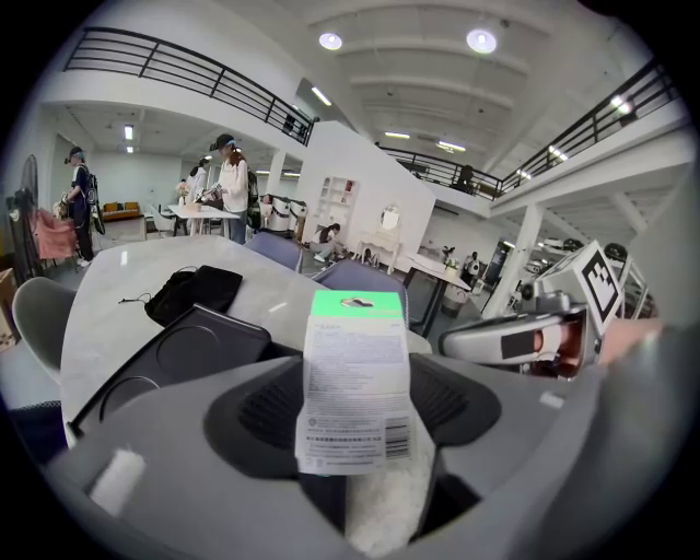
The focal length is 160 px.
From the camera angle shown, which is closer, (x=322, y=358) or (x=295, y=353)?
(x=322, y=358)

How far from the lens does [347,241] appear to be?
387.5 centimetres

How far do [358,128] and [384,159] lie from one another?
5.713 ft

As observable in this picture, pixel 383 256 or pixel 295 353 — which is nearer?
pixel 295 353

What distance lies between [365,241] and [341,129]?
3.038 metres

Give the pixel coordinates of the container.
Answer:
(175,349)

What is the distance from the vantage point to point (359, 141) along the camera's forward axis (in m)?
3.347

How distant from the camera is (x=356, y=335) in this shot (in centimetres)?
10.2

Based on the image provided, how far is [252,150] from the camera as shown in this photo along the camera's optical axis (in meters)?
3.205

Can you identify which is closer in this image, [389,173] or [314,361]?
[314,361]

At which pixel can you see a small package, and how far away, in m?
(354, 384), 0.088 m

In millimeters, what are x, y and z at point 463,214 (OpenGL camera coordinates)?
(3191, 1854, -4120)

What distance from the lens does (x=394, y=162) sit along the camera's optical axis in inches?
131.15

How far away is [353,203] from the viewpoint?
371.1 centimetres

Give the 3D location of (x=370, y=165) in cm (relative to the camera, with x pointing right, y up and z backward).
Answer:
(39.2, 266.3, -343.9)

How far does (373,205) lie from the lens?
3.619 metres

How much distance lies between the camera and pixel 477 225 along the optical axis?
4.019 m

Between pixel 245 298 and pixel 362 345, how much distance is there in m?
0.385

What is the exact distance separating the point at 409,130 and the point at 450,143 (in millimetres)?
1120
